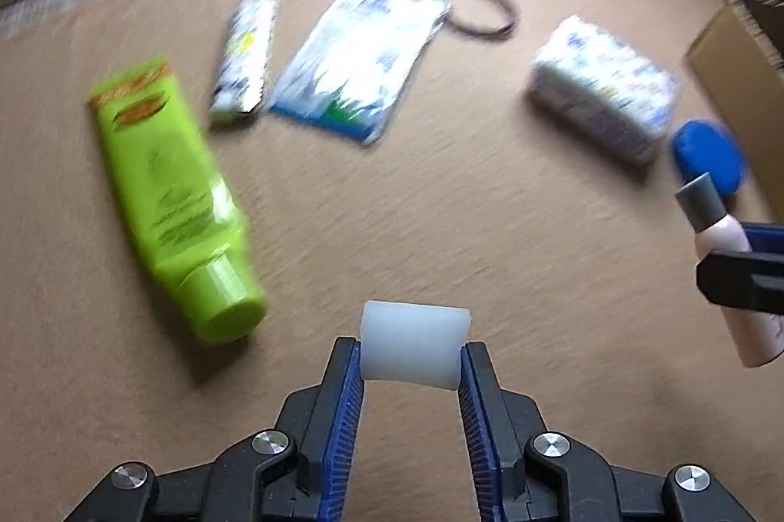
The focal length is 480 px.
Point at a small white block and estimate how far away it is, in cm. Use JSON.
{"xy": [413, 343], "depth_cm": 11.6}
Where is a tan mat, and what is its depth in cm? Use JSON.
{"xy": [24, 320], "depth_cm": 15.3}
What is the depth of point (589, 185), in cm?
22.0
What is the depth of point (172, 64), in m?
0.217
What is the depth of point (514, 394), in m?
0.095
